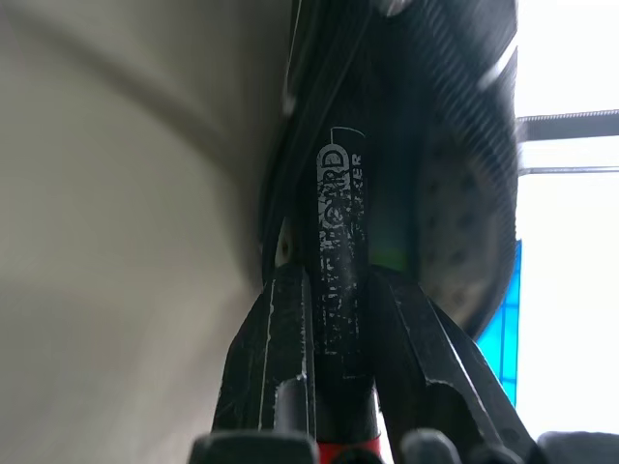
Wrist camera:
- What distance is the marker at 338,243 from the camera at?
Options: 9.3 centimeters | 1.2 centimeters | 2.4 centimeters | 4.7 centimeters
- 9.3 centimeters
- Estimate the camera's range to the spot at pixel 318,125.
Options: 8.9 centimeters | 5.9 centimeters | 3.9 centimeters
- 8.9 centimeters
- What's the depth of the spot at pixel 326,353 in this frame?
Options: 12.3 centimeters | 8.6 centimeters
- 8.6 centimeters
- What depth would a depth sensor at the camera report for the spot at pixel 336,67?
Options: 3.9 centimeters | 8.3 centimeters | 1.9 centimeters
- 8.3 centimeters
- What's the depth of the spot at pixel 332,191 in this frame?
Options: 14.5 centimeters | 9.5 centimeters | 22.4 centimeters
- 9.5 centimeters
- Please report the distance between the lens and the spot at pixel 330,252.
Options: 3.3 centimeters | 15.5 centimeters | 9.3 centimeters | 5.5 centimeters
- 9.3 centimeters
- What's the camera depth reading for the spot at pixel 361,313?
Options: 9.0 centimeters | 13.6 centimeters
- 9.0 centimeters
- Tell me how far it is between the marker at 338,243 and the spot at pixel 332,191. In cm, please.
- 1.3 centimeters
